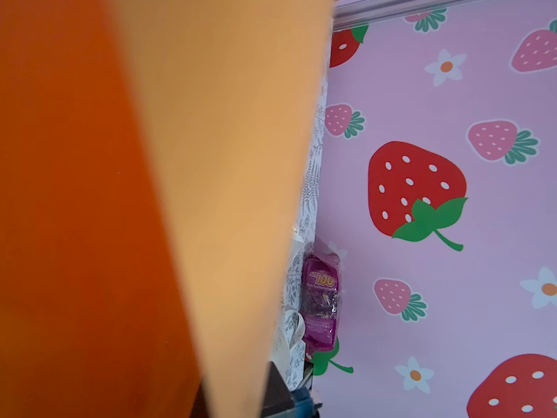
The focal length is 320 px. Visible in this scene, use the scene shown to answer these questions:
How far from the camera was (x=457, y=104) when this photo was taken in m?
0.640

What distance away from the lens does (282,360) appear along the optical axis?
0.502 metres

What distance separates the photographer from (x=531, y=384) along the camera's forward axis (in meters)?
0.603

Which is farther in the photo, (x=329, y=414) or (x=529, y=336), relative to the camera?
(x=329, y=414)

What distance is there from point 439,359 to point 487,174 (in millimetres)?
326

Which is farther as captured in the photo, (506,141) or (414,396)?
(414,396)

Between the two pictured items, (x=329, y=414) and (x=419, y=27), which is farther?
(x=329, y=414)

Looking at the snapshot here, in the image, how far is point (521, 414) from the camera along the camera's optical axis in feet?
1.993

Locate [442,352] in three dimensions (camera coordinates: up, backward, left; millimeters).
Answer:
(-247, -650, -292)

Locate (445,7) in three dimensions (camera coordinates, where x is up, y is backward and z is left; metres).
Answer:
(0.347, -0.646, -0.297)

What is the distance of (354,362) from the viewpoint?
0.709 meters

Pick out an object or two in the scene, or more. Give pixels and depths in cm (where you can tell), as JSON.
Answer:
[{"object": "purple packet", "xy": [320, 299], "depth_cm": 60.4}, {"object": "paper", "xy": [220, 158]}]

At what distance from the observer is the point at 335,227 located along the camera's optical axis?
720 millimetres

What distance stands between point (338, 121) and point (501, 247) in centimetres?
35.6

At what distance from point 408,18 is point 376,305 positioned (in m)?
0.532

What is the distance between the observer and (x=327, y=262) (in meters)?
0.609

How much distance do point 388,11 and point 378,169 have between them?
28.7cm

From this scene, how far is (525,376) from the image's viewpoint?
0.605 metres
